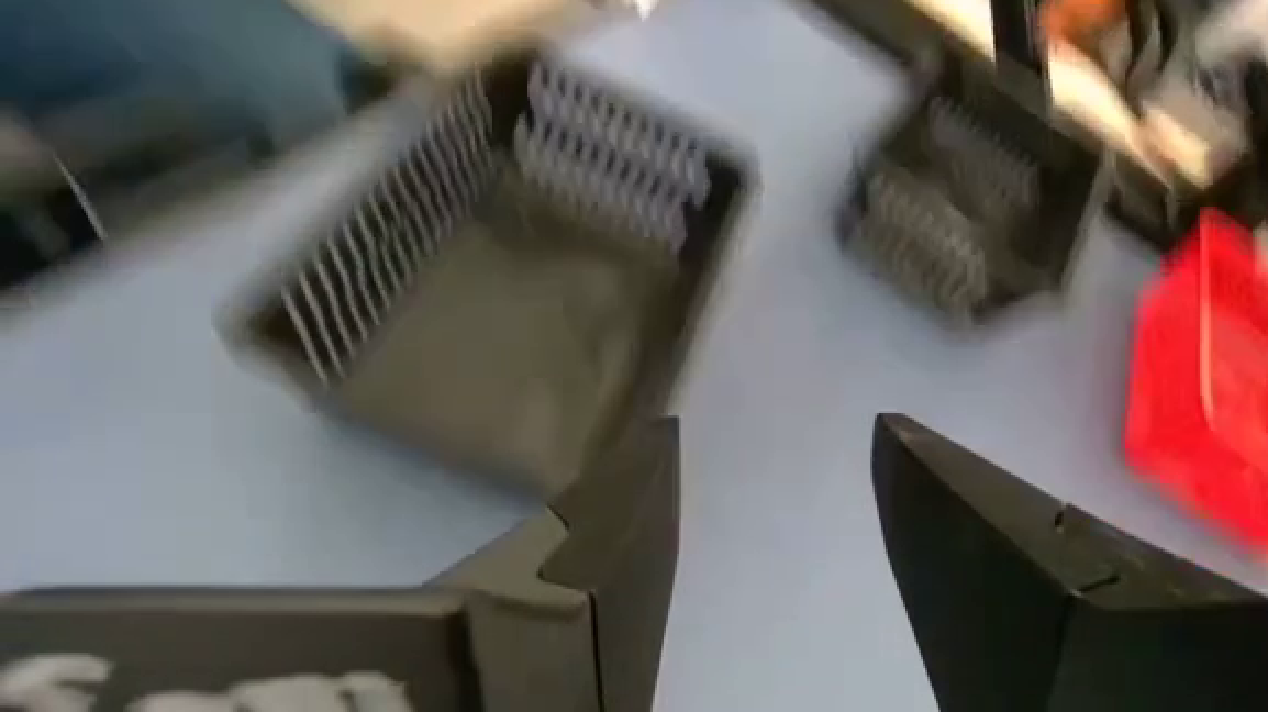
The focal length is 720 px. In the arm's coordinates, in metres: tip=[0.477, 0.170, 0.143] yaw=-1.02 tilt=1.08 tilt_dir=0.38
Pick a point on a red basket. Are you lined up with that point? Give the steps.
Red basket: at (1262, 403)
Going straight down, the gripper lands at: (590, 677)
Offset right in the image ≈ 0.358 m
Offset up in the image ≈ 0.165 m
Image right, in the arm's axes = (cos(yaw), sin(yaw)) = (cos(-1.02), sin(-1.02)) = (0.523, -0.852)
Image up, in the arm's axes = (-sin(yaw), cos(yaw)) = (0.852, 0.523)
Move = offset right × image right + offset up × image up = 0.358 × (0.523, -0.852) + 0.165 × (0.852, 0.523) = (0.328, -0.219) m
Goal = tip + move = (0.477, 0.170) + (0.328, -0.219) = (0.805, -0.049) m
Length of the move = √(0.328² + (-0.219)²) = 0.394 m
Lined up (within 0.02 m)? 0.394 ≥ 0.02, so no
